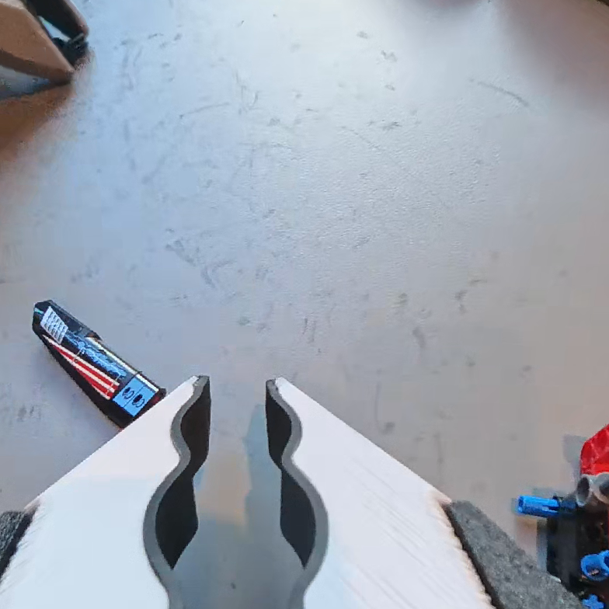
The depth of pixel <530, 521> is 0.157 meters.
Of pixel <518, 378> and pixel <333, 130>, the one with the larger depth is pixel <333, 130>.
In camera coordinates, pixel <109, 9> has a depth of 0.257 meters.
Measured from the camera, the closer of pixel <257, 242> and pixel <297, 17> is pixel <257, 242>.
A straight line from pixel <530, 521> to pixel <518, 378> would be 0.040 meters long.
